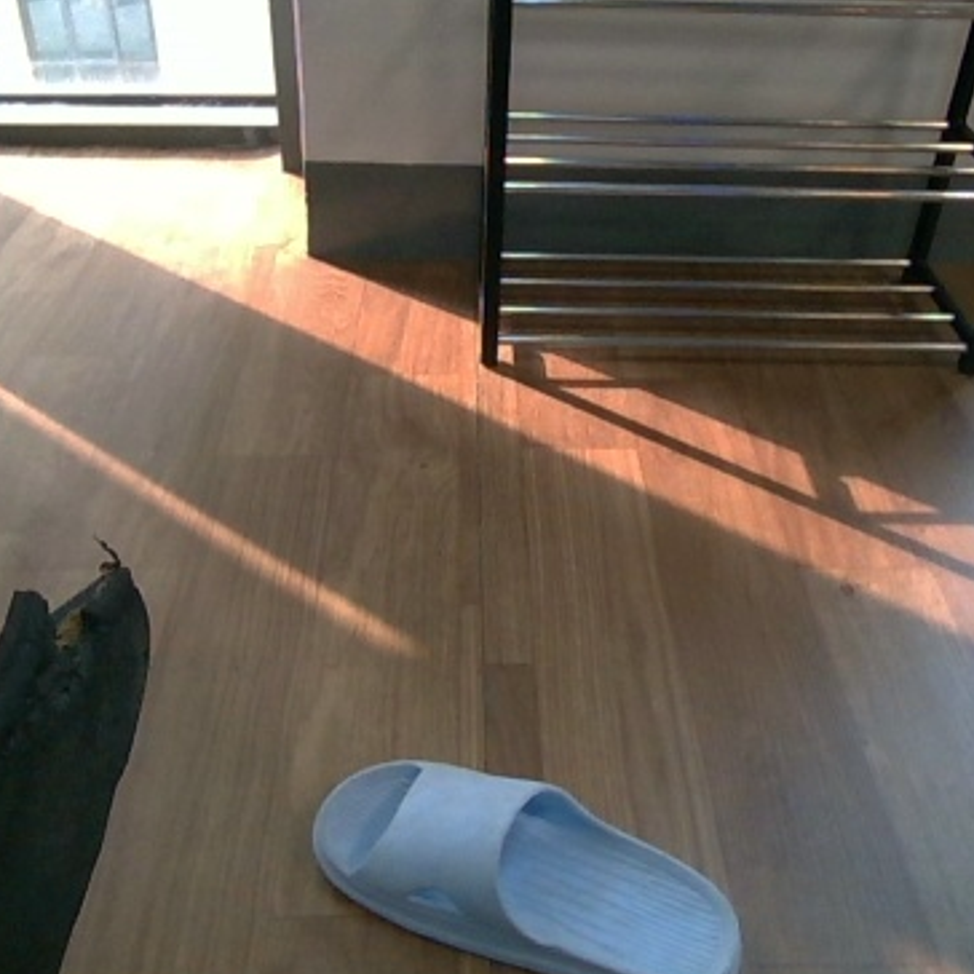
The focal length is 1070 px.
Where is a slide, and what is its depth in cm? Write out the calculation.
Pixel: (531, 884)
Edges: (322, 805), (742, 948)
Span in pixels = √((742 - 322)² + (948 - 805)²) = 444 px
Real span ≈ 24.4 cm
Distance from the camera = focal length × real span / span in pixels = 1070 × 24.4 / 444 = 58.8 cm
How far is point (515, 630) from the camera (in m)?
0.75
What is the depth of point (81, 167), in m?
1.47
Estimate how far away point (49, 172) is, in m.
1.45
